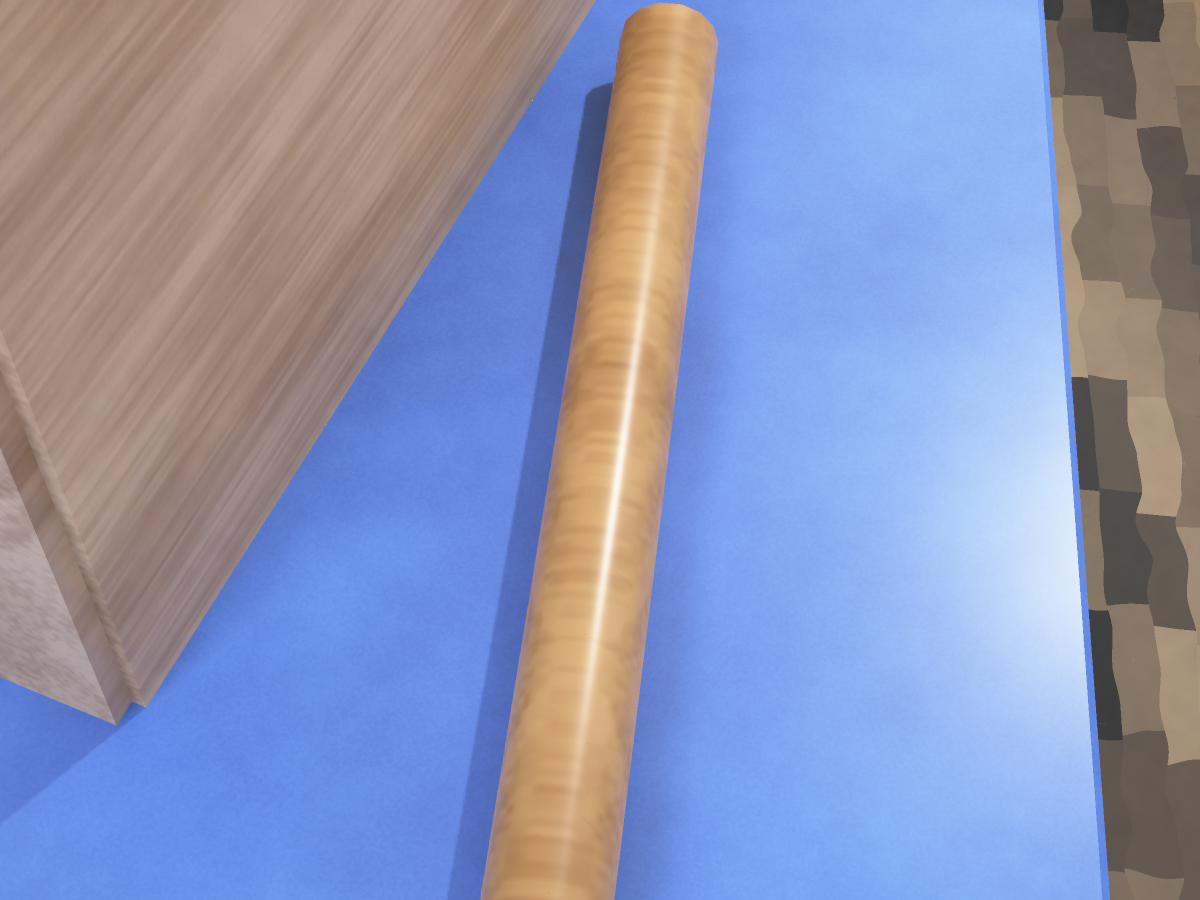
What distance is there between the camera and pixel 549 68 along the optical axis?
1.692 ft

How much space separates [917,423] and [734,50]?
0.127m

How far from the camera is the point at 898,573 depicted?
1.408 feet

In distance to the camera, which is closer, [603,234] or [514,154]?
[603,234]

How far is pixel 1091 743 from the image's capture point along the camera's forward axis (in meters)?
0.406

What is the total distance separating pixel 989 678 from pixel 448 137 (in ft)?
0.574

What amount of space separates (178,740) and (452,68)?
0.531 feet

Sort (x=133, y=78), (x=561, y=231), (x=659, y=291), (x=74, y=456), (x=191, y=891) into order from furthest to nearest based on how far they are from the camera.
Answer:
(x=561, y=231) → (x=659, y=291) → (x=191, y=891) → (x=74, y=456) → (x=133, y=78)

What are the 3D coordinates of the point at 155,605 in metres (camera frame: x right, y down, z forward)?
(-0.089, 0.031, 0.397)

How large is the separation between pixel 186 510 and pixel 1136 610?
3.536 feet

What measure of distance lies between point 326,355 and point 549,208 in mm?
81

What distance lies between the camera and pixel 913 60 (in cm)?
52.1

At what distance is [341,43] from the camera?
15.38 inches

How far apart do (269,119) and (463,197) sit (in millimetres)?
118

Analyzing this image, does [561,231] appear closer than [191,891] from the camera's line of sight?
No

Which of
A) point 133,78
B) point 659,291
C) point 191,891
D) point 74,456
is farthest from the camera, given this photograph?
point 659,291

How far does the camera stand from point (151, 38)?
32.2cm

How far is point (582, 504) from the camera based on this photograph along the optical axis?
1.341 feet

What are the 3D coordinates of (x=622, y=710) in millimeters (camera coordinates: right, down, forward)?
(4, 51, 387)

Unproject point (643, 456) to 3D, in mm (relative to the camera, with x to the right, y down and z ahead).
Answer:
(9, 1, 418)

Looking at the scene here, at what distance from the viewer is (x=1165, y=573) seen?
4.548ft

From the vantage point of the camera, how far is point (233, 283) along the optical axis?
1.250 ft
